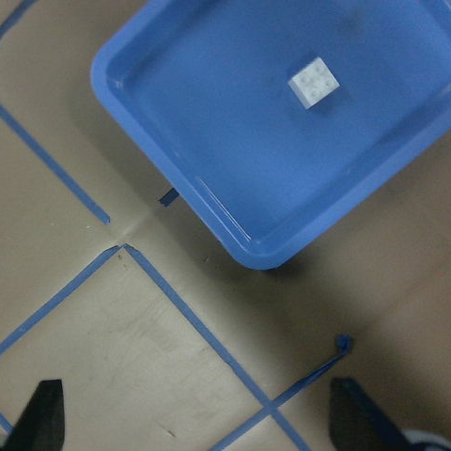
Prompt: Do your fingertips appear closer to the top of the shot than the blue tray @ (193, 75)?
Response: no

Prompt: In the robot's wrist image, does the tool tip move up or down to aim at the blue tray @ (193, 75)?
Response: up

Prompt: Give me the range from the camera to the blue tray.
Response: 43.4 centimeters

